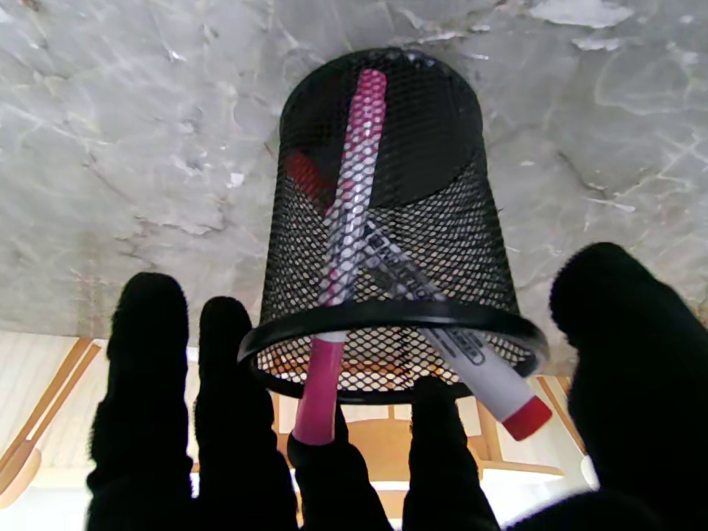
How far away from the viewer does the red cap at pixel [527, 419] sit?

0.10m

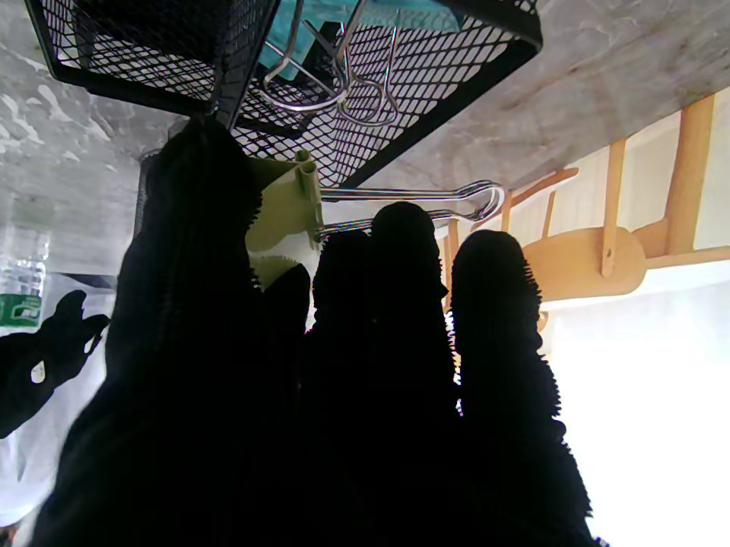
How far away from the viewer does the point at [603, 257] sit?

0.30m

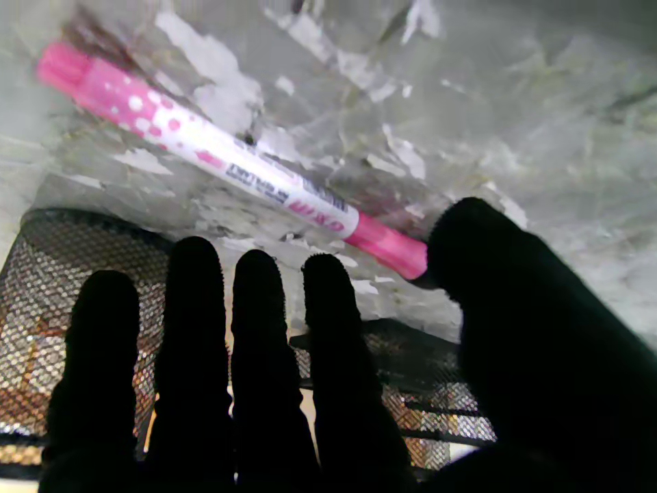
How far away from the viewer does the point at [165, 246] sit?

0.16m

